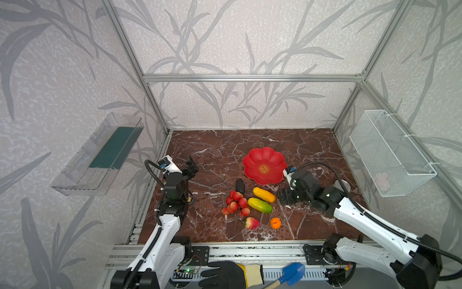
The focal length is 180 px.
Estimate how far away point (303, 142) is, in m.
1.17
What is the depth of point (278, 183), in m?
0.98
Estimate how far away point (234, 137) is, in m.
1.20
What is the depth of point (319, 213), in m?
0.88
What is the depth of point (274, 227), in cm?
81.4
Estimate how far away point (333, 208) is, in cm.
52.3
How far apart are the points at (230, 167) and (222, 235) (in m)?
0.36
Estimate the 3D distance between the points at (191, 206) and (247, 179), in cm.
32.8
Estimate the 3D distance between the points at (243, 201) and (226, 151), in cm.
39.8
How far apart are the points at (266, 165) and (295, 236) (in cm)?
39.9
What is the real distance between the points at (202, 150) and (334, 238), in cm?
82.3
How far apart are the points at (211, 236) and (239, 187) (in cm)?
25.8
